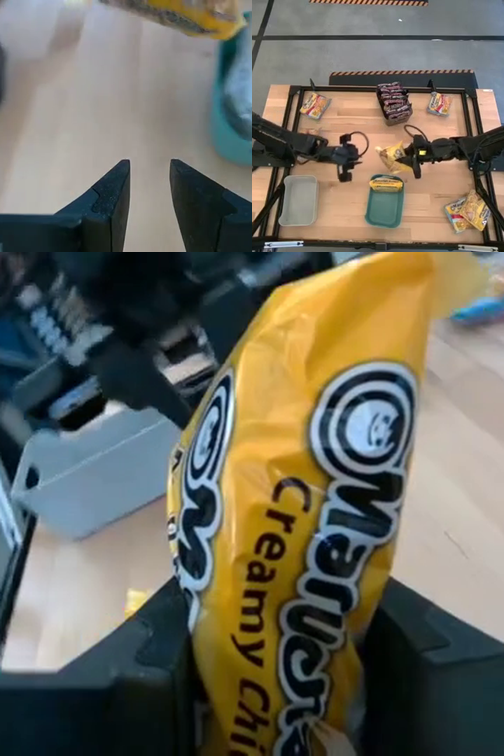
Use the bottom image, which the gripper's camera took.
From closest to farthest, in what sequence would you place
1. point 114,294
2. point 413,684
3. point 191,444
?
point 413,684
point 191,444
point 114,294

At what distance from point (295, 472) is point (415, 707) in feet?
0.12

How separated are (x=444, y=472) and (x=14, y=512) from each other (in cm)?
47.9

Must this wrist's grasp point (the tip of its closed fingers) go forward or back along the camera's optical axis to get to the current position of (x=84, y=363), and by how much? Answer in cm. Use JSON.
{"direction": "forward", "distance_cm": 12.3}

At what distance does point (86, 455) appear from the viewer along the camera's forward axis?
574mm

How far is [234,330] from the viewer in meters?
0.23

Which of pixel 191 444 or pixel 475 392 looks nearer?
pixel 191 444

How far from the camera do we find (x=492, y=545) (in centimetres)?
30.7

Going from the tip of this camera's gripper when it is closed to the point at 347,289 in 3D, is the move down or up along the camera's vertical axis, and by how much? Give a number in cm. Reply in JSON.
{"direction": "up", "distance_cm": 5.0}

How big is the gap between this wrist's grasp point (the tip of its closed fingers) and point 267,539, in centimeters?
4.6

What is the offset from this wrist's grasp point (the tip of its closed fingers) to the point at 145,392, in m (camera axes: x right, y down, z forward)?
(-0.060, -0.080, 0.136)

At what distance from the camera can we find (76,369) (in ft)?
0.76

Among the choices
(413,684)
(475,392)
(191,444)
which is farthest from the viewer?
(475,392)

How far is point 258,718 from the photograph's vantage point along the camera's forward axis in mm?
70

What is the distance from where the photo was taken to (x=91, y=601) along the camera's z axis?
41.7 centimetres

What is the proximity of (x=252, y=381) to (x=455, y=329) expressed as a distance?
0.51 m

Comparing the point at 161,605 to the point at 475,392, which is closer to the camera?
the point at 161,605

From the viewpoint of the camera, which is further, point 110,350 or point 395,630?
point 110,350

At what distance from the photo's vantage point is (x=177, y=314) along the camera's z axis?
238mm

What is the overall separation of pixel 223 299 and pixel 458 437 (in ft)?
0.81

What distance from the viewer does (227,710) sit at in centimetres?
7.0

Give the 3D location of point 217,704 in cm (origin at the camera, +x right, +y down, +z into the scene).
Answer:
(-0.5, 3.1, 7.1)

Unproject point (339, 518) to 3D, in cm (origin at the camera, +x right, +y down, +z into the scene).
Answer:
(1.2, 0.2, 6.6)

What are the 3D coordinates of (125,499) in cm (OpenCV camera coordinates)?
(-13.5, -0.5, 47.7)

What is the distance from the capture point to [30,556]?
0.51 meters

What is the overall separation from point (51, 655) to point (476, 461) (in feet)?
1.26
